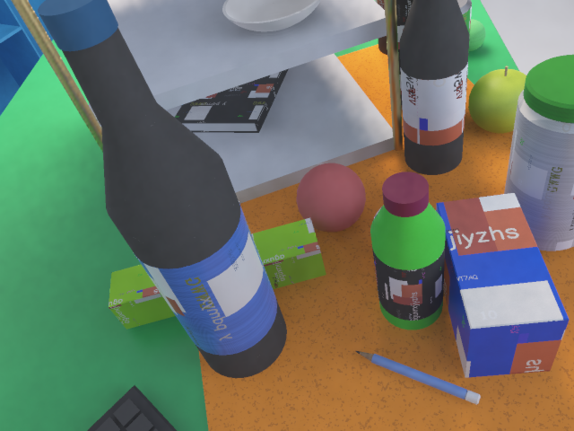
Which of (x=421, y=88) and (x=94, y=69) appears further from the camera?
(x=421, y=88)

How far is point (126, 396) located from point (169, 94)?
0.848ft

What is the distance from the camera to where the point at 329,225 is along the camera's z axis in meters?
0.47

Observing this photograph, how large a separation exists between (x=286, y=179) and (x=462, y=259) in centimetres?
23.9

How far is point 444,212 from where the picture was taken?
15.60 inches

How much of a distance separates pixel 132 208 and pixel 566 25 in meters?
2.16

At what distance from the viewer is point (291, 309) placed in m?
0.45

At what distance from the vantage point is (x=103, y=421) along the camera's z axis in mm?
399

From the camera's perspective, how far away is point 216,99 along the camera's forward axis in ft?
2.15

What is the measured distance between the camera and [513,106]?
1.659 ft

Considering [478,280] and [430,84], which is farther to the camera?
[430,84]

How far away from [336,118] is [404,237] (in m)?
0.29

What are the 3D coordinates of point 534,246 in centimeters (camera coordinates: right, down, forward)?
(17.6, 2.2, 35.8)

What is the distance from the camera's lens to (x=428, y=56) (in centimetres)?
43.1

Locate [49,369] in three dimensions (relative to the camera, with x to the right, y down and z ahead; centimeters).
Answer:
(-21.6, 14.0, 46.0)

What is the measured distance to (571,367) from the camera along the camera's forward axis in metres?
0.37

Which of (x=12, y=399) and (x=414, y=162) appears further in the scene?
(x=414, y=162)

